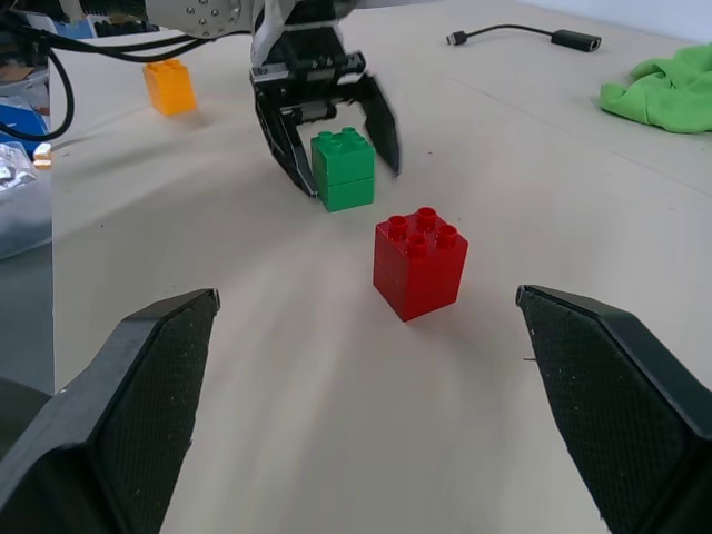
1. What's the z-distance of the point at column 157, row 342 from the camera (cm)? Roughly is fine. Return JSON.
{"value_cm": 7}
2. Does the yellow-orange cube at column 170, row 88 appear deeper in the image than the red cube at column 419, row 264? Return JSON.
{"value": true}
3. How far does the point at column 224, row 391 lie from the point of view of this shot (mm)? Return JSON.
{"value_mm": 180}
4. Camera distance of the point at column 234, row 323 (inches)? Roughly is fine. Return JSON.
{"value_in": 8}
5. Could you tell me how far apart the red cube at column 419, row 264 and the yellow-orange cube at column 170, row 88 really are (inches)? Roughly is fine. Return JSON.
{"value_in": 12}
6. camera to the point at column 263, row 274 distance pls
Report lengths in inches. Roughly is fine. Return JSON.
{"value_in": 9}
